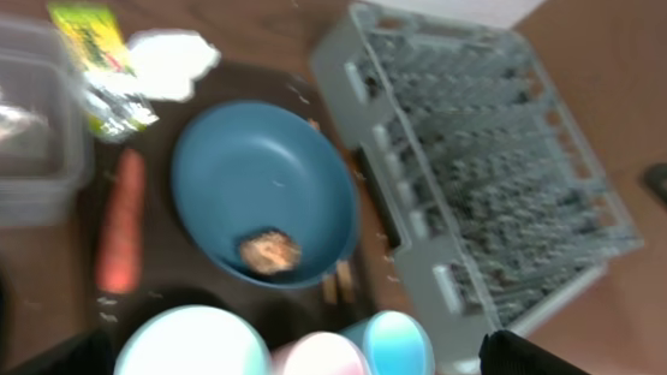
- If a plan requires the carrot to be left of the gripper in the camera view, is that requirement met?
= yes
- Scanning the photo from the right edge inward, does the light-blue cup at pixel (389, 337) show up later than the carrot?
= no
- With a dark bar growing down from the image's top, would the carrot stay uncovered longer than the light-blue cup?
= no
